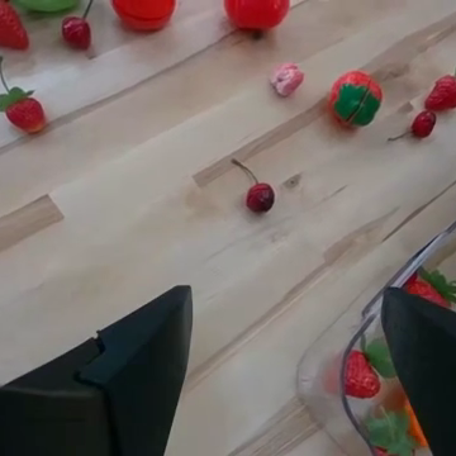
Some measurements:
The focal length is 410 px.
Wrist camera view: which way, up or down, to aim the gripper at the small red stemmed strawberry near (x=75, y=24)? Answer in JSON. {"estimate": "up"}
Compute the lateral displacement of the small red stemmed strawberry near (x=75, y=24) from the center of the fingertips. Measure in mm. Answer in JSON. Positive means left. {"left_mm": 152}
What's the remaining forward stroke to the small red stemmed strawberry near (x=75, y=24) (mm)? Answer in JSON. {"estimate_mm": 264}
